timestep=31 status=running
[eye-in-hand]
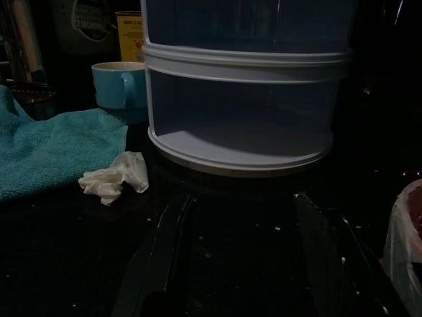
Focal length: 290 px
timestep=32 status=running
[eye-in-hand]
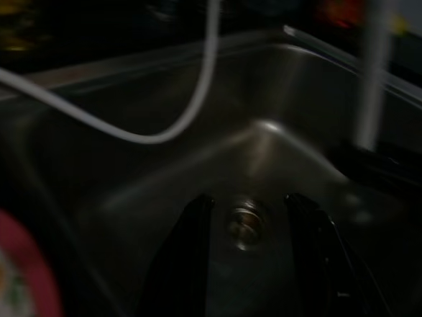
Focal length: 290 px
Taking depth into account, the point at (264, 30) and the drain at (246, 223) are 33.5cm apart.
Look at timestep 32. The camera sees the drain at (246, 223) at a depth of 46.8cm.
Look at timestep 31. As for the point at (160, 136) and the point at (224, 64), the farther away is the point at (160, 136).
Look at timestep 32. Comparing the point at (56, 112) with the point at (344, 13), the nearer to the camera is the point at (56, 112).
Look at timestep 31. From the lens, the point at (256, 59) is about 24.3cm away.
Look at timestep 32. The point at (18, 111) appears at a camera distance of 27.0cm.
